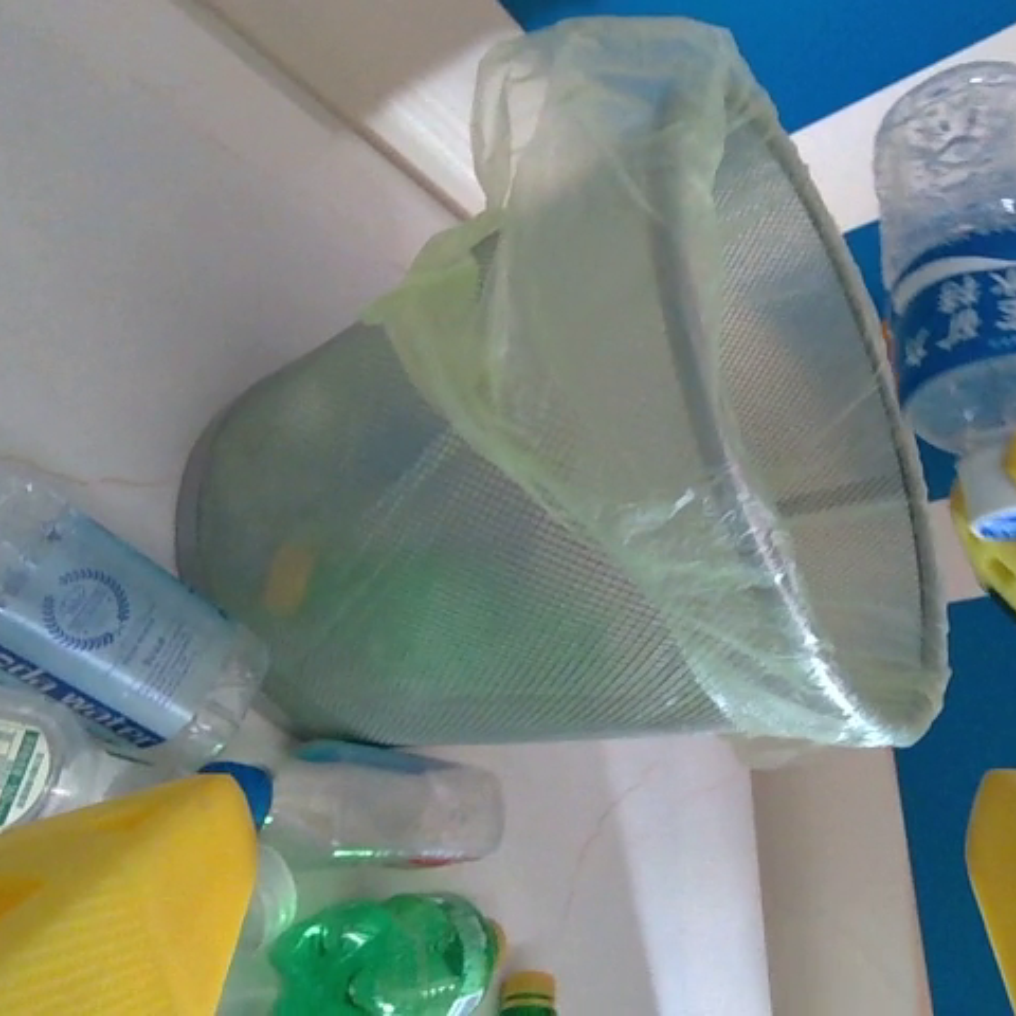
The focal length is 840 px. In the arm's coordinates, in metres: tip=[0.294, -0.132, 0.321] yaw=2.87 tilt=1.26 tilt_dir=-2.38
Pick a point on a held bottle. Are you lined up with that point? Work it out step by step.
Held bottle: at (987, 255)
Going straight down, the gripper lands: left of the image
Gap right in the image ≈ 0.136 m
Gap up in the image ≈ 0.174 m
Image right, in the arm's axes = (cos(yaw), sin(yaw)) = (cos(2.87), sin(2.87)) = (-0.963, 0.268)
Image up, in the arm's axes = (-sin(yaw), cos(yaw)) = (-0.268, -0.963)
Move = gap right · image right + gap up · image up = 0.136 · (-0.963, 0.268) + 0.174 · (-0.268, -0.963) = (-0.178, -0.131) m
Goal = tip + move = (0.294, -0.132) + (-0.178, -0.131) = (0.116, -0.263) m
Length of the move = √((-0.178)² + (-0.131)²) = 0.221 m
Lined up (within 0.02 m)? 0.221 ≥ 0.02, so no
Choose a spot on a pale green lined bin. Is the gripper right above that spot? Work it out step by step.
Pale green lined bin: at (617, 424)
Going straight down, the gripper lands: left of the image
Gap right in the image ≈ 0.077 m
Gap up in the image ≈ 0.115 m
Image right, in the arm's axes = (cos(yaw), sin(yaw)) = (cos(2.87), sin(2.87)) = (-0.963, 0.268)
Image up, in the arm's axes = (-sin(yaw), cos(yaw)) = (-0.268, -0.963)
Move = gap right · image right + gap up · image up = 0.077 · (-0.963, 0.268) + 0.115 · (-0.268, -0.963) = (-0.105, -0.090) m
Goal = tip + move = (0.294, -0.132) + (-0.105, -0.090) = (0.189, -0.222) m
Length of the move = √((-0.105)² + (-0.090)²) = 0.138 m
Lined up (within 0.02 m)? 0.138 ≥ 0.02, so no
